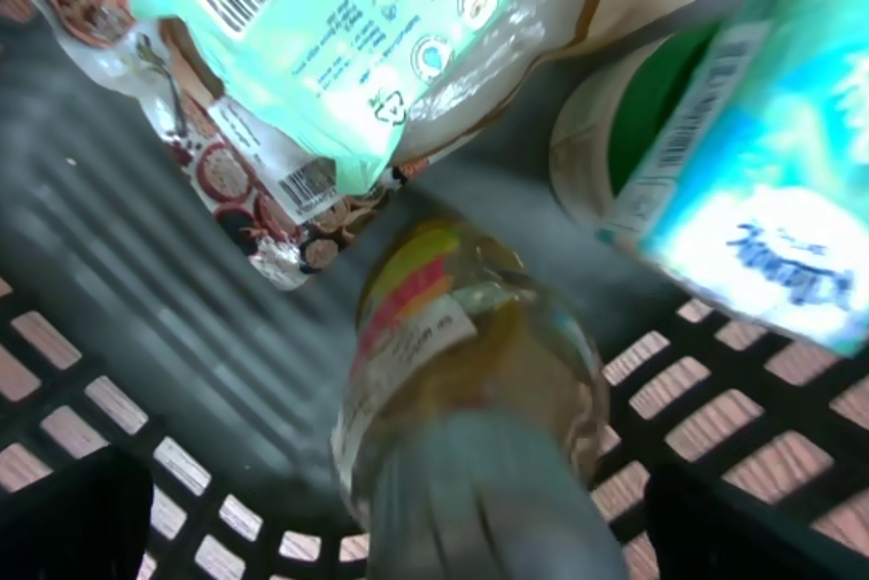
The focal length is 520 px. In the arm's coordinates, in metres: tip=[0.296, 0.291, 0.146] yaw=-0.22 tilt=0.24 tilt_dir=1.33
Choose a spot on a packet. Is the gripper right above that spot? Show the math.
Packet: at (761, 207)
Where the gripper would land: (389, 304)
Gap right in the image ≈ 0.070 m
Gap up in the image ≈ 0.048 m
Image right, in the arm's axes = (cos(yaw), sin(yaw)) = (cos(-0.22), sin(-0.22)) = (0.976, -0.218)
Image up, in the arm's axes = (-sin(yaw), cos(yaw)) = (0.218, 0.976)
Move = gap right × image right + gap up × image up = 0.070 × (0.976, -0.218) + 0.048 × (0.218, 0.976) = (0.079, 0.032) m
Goal = tip + move = (0.296, 0.291) + (0.079, 0.032) = (0.375, 0.323) m
Distance to move = √(0.079² + 0.032²) = 0.085 m
Lined up (within 0.02 m)? 0.085 ≥ 0.02, so no
